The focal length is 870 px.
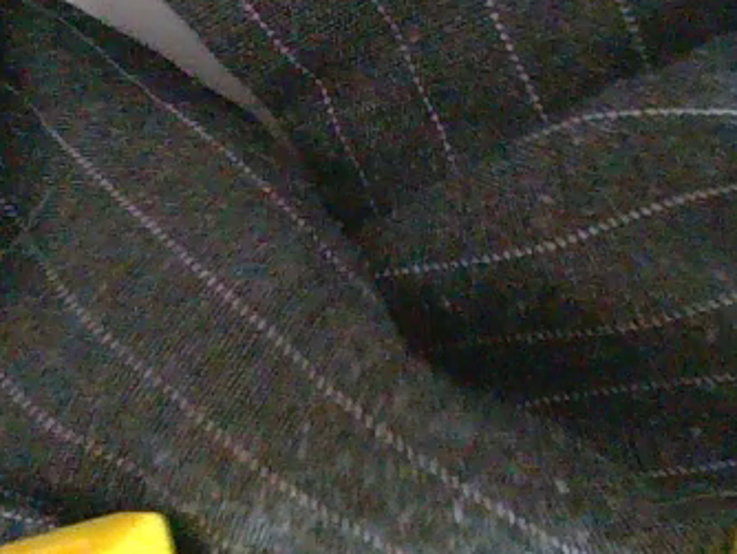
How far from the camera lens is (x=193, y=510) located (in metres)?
0.093

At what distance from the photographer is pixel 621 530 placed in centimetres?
9.0

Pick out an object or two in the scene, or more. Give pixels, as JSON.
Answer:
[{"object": "dark fabric", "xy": [466, 431]}]

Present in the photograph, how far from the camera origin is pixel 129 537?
85 millimetres

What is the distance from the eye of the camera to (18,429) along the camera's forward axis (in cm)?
9.9

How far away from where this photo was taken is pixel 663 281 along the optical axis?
9.3 cm

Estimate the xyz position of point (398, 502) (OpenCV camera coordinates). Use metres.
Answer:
(0.003, 0.023, 0.089)

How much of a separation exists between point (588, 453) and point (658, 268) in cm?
2.3

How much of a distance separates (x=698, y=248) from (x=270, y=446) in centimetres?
5.1

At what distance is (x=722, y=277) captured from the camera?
9.1 centimetres

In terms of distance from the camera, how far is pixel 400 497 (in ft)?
0.291

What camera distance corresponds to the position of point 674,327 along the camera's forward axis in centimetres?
9.4

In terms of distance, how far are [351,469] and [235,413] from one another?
0.046 feet

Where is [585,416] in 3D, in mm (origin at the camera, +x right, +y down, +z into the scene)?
(27, 17, 104)
